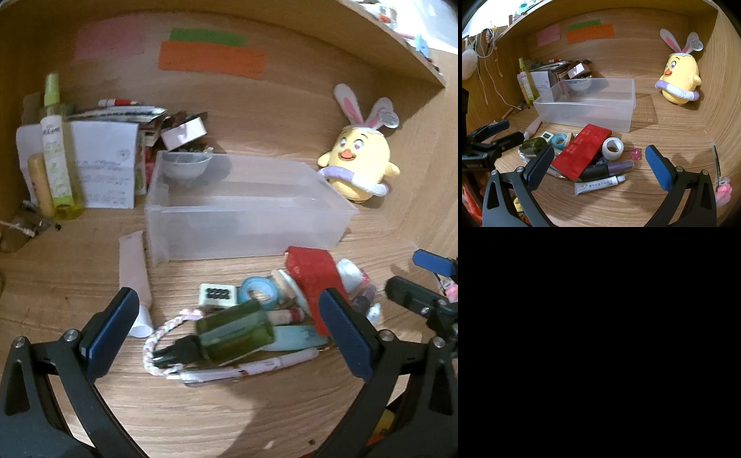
Query: How far does the camera sit from the tape roll at pixel (613, 148)?
Result: 21 centimetres.
Query: Find the distance between the red packet at pixel (584, 154) and the camera.
Result: 18 centimetres.
Query: How far into the scene is the small white tube at pixel (600, 185), counting from the camera?
Result: 14 centimetres.
Query: How far is the surface at (611, 42) from me, looking through this camera?
Result: 35 centimetres.
Query: Please tell me the depth of the yellow plush chick at pixel (680, 78) as seen from the camera.
Result: 23 centimetres.
Query: distance from camera to the surface at (630, 186)?
Result: 14 centimetres.
Query: What's the range from the camera to the surface at (596, 205)?
Result: 12 centimetres.
Query: If I'm looking through this camera, how far away is the surface at (623, 89)?
Result: 34 centimetres.
